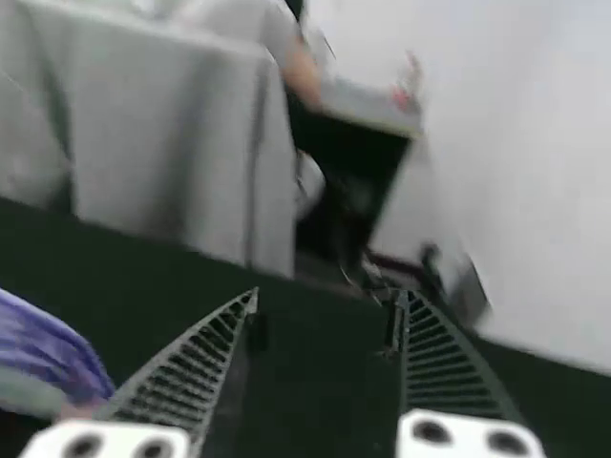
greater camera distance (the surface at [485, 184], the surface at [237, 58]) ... the surface at [485, 184]
